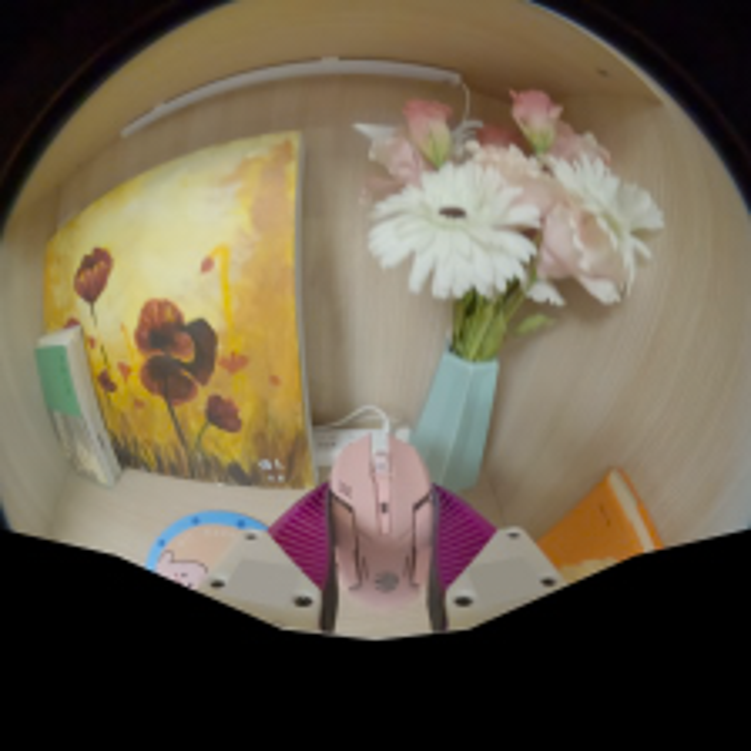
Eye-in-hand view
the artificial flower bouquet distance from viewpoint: 144 mm
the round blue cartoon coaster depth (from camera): 249 mm
